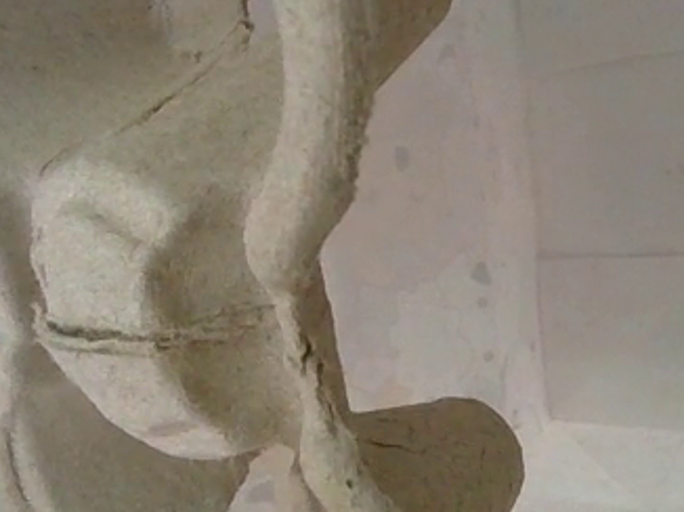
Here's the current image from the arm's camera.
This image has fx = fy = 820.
The spot at pixel x=11, y=101 or the spot at pixel x=317, y=311: which one is farther away from the camera?
The spot at pixel x=11, y=101

Please estimate how far the spot at pixel x=72, y=290 lies from the spot at pixel x=99, y=385.
1.1 cm

Could you work out the distance between the spot at pixel x=317, y=311 and the spot at pixel x=280, y=391?
1.6 cm

Estimate the camera's range to the spot at pixel x=254, y=231.
7.8 cm

Distance from the spot at pixel x=319, y=473 to the spot at pixel x=254, y=231?
2.4 cm

What's the range from the camera to the spot at pixel x=99, y=385?
9.6 cm

Report the depth value at the spot at pixel x=72, y=290.
9.5 cm

